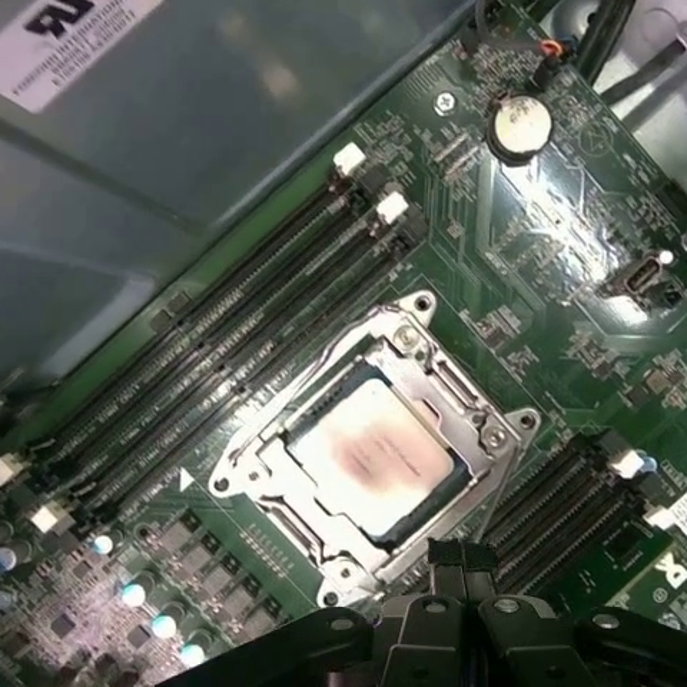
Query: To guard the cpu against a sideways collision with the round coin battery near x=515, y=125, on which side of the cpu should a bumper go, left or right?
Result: right
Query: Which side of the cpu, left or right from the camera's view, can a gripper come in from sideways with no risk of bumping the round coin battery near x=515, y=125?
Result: left
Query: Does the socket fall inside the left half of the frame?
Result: no
